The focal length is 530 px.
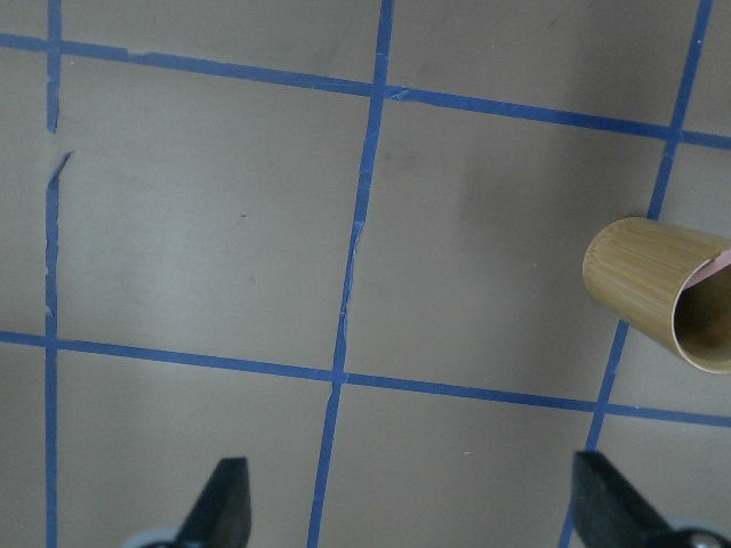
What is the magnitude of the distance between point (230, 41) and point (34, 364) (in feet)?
1.041

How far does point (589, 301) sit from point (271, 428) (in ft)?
0.982

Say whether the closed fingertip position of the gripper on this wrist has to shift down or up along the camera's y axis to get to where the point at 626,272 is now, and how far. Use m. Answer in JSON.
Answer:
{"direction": "up", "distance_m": 0.059}

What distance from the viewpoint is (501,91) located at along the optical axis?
41.1 centimetres

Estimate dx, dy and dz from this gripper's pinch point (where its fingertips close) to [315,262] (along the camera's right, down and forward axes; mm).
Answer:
(-55, -68, 279)

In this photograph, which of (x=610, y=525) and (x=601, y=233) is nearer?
(x=610, y=525)

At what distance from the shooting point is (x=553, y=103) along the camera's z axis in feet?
1.358

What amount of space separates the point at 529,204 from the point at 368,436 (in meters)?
0.246

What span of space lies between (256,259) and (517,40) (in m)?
0.266

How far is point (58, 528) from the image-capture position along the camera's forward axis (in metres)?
0.494

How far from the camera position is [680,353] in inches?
13.00

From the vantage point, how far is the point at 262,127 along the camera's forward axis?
413mm

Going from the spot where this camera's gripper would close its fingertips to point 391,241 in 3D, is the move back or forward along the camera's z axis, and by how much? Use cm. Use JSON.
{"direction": "forward", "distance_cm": 27.7}

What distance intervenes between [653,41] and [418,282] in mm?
259

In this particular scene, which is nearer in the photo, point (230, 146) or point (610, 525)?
point (610, 525)

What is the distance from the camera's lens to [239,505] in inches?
5.27

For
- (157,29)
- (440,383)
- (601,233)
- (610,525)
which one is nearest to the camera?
(610,525)

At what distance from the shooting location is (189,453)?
1.571 feet

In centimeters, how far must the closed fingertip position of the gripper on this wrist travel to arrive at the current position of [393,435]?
33.1

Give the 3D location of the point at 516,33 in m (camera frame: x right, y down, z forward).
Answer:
(0.113, -0.182, 0.401)

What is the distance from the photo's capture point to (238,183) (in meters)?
0.423

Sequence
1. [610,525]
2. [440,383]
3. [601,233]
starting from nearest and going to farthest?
[610,525]
[601,233]
[440,383]

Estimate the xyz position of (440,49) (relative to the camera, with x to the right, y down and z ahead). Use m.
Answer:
(0.055, -0.170, 0.403)

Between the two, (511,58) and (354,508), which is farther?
(354,508)

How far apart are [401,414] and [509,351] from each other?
0.111m

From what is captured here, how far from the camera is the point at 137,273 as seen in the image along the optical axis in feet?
1.439

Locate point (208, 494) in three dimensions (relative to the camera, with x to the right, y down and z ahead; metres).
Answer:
(-0.037, 0.051, 0.123)
